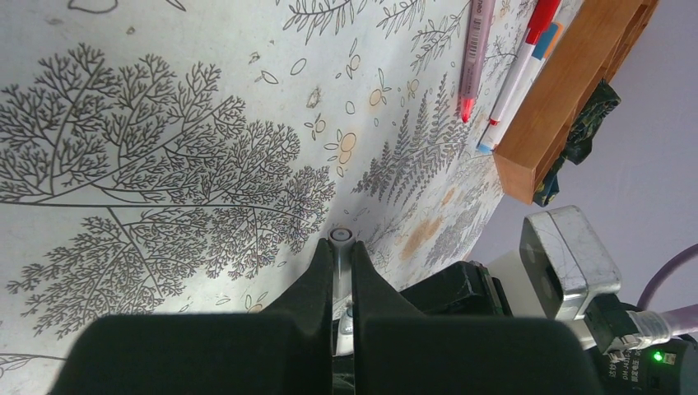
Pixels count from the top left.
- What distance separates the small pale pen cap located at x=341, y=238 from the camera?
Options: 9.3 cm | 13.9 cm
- 13.9 cm
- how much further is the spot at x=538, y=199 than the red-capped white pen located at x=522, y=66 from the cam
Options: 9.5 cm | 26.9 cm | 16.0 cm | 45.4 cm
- 26.9 cm
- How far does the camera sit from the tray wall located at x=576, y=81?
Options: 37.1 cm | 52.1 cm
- 37.1 cm
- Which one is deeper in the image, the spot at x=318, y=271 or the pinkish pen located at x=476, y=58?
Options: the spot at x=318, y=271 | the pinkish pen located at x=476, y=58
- the pinkish pen located at x=476, y=58
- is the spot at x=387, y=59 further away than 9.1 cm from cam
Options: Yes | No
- Yes
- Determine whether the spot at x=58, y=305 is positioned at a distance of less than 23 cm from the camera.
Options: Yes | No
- Yes
